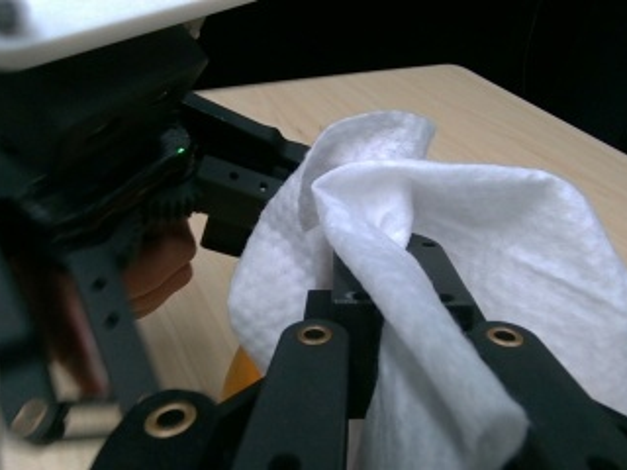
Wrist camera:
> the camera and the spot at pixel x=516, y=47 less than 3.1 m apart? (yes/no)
Yes
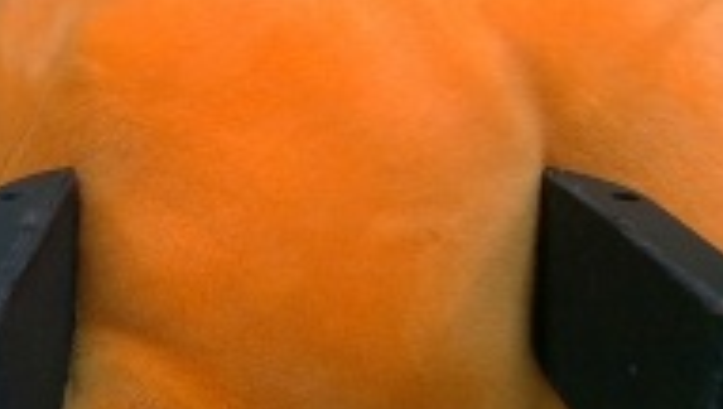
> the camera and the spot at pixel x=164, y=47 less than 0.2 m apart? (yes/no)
Yes
